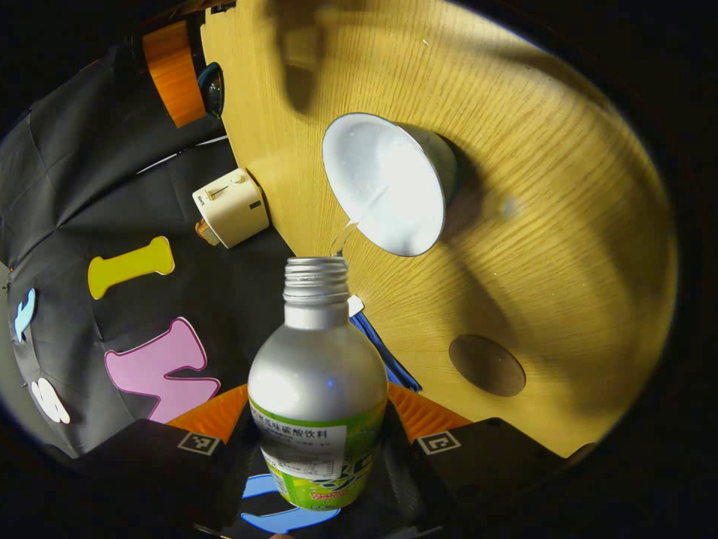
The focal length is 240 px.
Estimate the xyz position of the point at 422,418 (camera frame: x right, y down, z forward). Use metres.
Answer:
(0.034, 0.079, 0.090)

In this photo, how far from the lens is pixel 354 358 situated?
0.09 m

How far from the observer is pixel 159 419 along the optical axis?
282mm

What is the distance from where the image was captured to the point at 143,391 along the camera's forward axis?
0.30 meters

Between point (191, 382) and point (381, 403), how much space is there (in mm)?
501

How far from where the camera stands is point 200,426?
2.57 inches

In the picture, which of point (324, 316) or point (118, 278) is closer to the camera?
point (324, 316)

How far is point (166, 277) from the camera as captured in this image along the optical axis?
1.628 feet

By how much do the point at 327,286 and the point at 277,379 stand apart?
0.05 meters

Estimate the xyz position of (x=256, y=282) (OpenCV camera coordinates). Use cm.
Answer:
(-27.1, 3.9, 59.0)

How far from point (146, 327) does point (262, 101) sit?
24.60 inches

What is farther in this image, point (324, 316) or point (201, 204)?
point (201, 204)

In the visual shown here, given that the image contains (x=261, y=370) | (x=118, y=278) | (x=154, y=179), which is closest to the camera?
(x=261, y=370)

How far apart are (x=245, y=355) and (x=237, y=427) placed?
0.47 m

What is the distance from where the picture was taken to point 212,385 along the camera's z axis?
38.2 cm

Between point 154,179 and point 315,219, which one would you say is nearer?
point 315,219

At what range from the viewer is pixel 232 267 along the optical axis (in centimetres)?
59.1

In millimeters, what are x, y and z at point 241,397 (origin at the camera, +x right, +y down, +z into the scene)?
(-60, 80, 100)

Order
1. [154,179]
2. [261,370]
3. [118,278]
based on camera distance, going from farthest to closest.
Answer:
[154,179] > [118,278] > [261,370]

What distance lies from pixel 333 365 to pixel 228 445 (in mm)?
59

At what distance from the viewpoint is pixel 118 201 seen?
57.9 centimetres

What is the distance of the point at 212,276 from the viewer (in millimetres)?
556

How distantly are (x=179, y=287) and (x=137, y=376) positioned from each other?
297 mm
